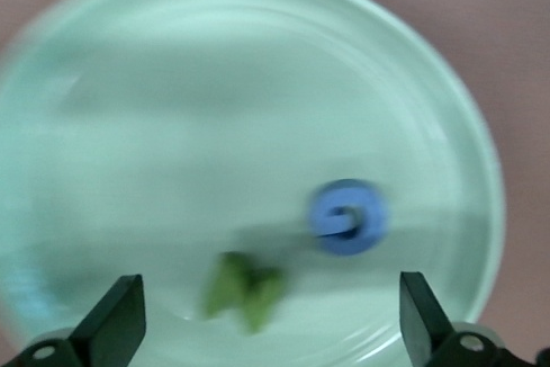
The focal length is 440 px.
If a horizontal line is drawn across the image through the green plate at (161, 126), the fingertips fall below it.
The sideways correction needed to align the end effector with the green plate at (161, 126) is 44 mm left.
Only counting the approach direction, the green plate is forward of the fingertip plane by 14 mm.
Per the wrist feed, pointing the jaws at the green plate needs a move up.
